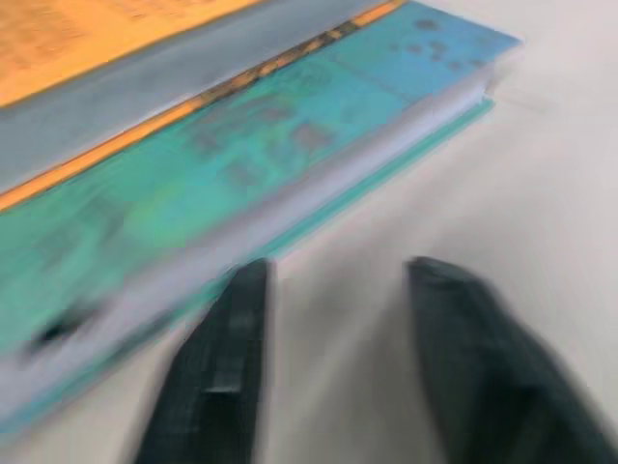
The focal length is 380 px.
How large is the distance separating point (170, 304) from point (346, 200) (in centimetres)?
7.0

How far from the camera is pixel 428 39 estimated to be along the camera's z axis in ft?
0.535

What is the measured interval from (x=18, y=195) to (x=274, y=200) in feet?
0.245

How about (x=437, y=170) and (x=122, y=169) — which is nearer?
(x=122, y=169)

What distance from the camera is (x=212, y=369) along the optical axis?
0.202 ft

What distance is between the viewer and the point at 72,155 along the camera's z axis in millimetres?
116

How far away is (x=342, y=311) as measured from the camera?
11.2 cm

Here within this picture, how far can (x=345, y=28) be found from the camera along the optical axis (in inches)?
6.68

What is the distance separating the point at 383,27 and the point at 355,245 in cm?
10.8

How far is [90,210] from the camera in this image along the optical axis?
4.14 inches

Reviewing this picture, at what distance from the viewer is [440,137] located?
16.0cm

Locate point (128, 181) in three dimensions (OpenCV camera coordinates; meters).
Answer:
(-0.053, -0.015, 0.112)

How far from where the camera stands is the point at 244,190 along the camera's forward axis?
0.356 ft

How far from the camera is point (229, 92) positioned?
0.451 ft

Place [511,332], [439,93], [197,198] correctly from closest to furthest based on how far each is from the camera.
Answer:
[511,332] < [197,198] < [439,93]

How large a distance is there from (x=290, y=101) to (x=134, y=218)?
6.8cm

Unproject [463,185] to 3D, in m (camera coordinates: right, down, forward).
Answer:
(0.061, -0.017, 0.145)

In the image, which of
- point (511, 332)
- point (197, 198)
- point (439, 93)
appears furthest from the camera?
point (439, 93)

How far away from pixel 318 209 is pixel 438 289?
0.061 m

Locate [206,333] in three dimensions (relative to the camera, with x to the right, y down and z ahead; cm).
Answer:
(-1.8, 1.9, 6.7)

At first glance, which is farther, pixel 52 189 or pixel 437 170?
pixel 437 170

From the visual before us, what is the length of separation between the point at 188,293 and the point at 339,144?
2.54 inches
